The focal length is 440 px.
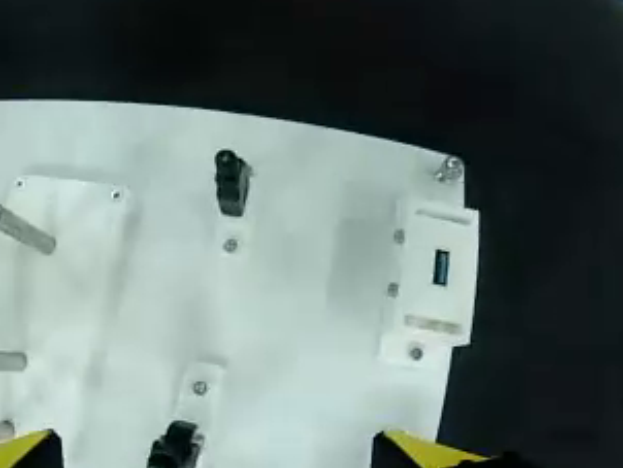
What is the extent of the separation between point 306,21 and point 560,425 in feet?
0.740

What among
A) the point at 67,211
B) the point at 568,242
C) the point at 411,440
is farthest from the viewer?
the point at 568,242

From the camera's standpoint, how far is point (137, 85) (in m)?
0.190

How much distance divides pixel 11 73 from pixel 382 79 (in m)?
0.198

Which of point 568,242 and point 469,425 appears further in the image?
point 568,242

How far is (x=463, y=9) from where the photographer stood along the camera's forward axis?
8.72 inches

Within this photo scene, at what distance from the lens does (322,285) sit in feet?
0.526

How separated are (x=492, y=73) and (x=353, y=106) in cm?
8.4

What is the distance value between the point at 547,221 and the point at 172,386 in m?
0.178

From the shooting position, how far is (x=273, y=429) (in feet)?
0.470

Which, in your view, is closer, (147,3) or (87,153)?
(87,153)

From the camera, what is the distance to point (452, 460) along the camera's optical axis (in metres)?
0.083

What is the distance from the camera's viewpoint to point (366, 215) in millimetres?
170

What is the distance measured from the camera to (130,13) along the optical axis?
0.206 meters

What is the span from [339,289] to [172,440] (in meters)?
0.079

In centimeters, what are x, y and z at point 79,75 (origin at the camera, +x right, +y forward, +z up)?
(-11.4, 19.1, 8.6)

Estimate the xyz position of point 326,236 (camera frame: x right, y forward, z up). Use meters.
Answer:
(0.006, 0.166, -0.001)

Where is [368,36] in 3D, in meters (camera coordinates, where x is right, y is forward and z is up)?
(0.032, 0.207, 0.102)

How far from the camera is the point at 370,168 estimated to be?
0.177 m

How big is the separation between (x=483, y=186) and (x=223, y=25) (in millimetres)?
147

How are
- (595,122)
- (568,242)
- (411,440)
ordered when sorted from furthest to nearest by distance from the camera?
(595,122)
(568,242)
(411,440)

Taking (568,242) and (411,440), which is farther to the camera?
(568,242)

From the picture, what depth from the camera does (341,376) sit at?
151 millimetres
